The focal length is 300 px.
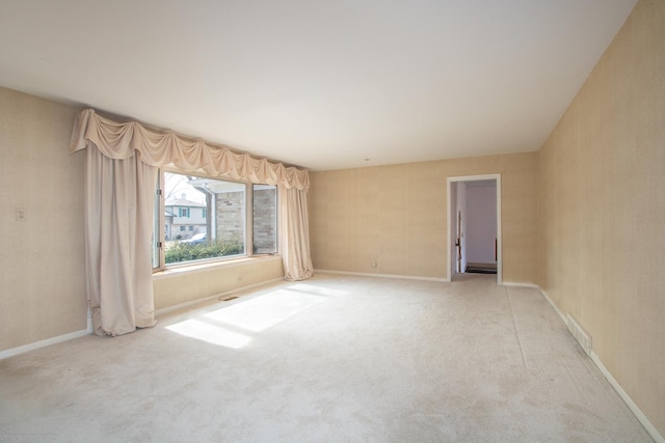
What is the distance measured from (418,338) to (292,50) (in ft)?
9.79

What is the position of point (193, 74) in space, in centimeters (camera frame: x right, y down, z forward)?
(-120, -128, 263)

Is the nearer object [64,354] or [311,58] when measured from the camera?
[311,58]

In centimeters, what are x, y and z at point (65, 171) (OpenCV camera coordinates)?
(-289, -54, 330)

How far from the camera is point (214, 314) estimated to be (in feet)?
13.5

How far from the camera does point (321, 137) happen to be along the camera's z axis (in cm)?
460

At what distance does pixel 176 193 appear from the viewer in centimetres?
473

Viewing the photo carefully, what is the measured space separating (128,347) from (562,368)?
405 centimetres

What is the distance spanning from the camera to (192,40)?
2146mm

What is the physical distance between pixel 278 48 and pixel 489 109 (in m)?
2.54

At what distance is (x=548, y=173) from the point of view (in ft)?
15.6

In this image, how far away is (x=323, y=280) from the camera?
21.2 feet

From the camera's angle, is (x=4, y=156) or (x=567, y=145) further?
(x=567, y=145)

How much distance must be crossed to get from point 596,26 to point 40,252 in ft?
16.8

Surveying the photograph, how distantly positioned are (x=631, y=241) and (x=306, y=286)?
4.75m

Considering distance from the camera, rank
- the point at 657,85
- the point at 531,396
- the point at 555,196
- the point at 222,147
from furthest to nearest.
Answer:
the point at 222,147 > the point at 555,196 > the point at 531,396 > the point at 657,85

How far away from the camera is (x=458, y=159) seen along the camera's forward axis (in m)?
6.10

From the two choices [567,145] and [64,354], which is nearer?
[64,354]

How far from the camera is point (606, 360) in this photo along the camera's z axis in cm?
242

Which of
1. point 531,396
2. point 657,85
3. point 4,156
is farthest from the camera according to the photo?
point 4,156

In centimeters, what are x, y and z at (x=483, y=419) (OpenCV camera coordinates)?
(95, 125, 192)

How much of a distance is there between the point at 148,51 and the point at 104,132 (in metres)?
1.63

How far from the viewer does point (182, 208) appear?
15.8 feet
